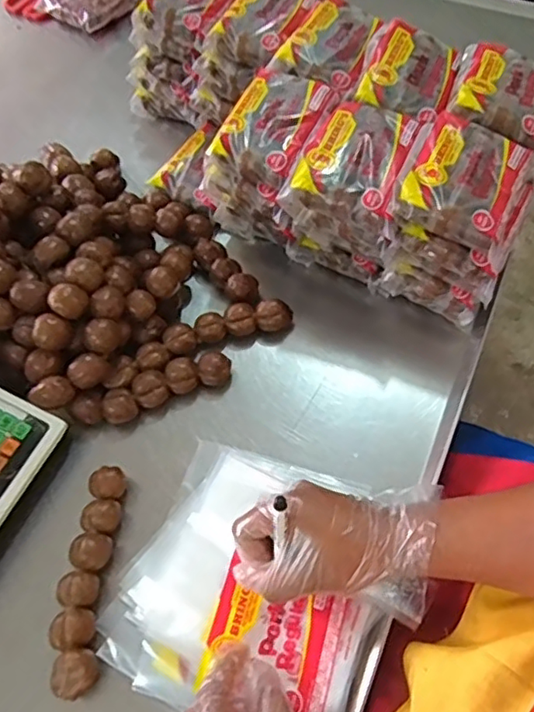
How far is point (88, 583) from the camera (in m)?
0.512
